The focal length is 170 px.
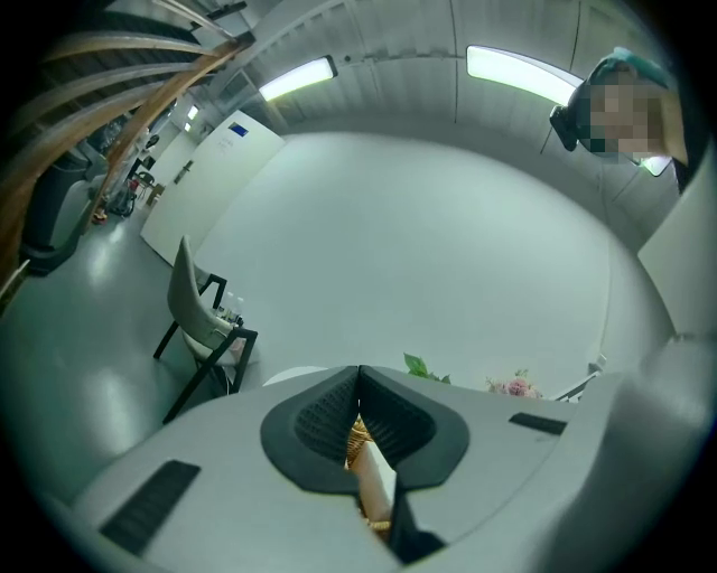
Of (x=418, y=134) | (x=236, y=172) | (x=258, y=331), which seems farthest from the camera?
(x=236, y=172)

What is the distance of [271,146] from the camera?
1632 millimetres

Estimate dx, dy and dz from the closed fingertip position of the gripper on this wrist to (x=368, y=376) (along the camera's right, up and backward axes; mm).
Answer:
(-1, -4, 14)

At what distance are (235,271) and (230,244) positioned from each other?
0.360 m

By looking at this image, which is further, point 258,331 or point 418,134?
point 418,134

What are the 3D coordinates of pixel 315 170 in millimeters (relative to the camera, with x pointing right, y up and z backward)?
(-346, 937, -1225)

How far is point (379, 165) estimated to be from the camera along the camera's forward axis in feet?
3.372

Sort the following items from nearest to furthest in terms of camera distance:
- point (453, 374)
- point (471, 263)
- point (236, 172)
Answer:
point (453, 374), point (471, 263), point (236, 172)

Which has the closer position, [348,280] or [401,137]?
[348,280]

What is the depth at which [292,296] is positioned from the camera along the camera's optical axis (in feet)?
2.940

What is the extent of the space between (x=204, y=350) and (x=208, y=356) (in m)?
0.040

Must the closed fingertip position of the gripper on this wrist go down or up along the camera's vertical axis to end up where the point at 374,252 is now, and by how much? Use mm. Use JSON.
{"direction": "up", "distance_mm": 211}

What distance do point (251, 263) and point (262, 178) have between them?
43.28 inches

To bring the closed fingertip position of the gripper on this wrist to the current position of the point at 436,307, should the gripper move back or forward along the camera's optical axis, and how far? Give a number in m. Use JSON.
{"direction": "forward", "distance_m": 0.553}

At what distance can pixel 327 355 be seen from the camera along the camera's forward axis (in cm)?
73.8

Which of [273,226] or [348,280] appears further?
[273,226]

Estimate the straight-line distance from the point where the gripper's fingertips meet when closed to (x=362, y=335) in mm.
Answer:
635

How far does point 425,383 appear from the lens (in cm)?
8.1

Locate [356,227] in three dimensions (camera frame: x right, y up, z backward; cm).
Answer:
(-0.3, 31.1, -90.7)

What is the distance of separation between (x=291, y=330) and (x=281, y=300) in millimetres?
191

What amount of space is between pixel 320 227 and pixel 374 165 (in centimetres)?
60.1

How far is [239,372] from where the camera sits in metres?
0.639

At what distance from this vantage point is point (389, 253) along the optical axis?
2.630ft

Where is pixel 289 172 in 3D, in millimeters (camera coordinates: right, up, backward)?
(-630, 1037, -1353)

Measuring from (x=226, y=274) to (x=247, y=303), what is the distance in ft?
1.392

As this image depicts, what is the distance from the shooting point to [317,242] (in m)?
0.958

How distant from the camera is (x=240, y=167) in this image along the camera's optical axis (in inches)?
61.10
